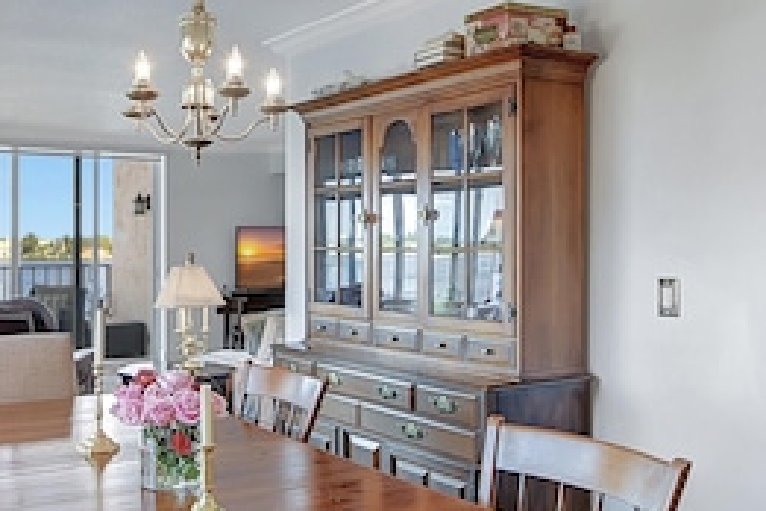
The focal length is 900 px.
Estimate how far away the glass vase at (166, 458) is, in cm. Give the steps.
Edge pixels: (168, 428), (168, 492)
Physical size ≈ 14.2 cm
Size in pixels = 492 − 428 = 64 px
Depth = focal length × physical size / size in pixels = 900 × 14.2 / 64 = 199.7 cm
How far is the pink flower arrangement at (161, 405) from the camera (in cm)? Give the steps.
Edge pixels: (111, 409), (200, 408)
Physical size ≈ 19.1 cm
Size in pixels = √((200 − 111)² + (409 − 408)²) = 89 px
Depth = focal length × physical size / size in pixels = 900 × 19.1 / 89 = 193.1 cm
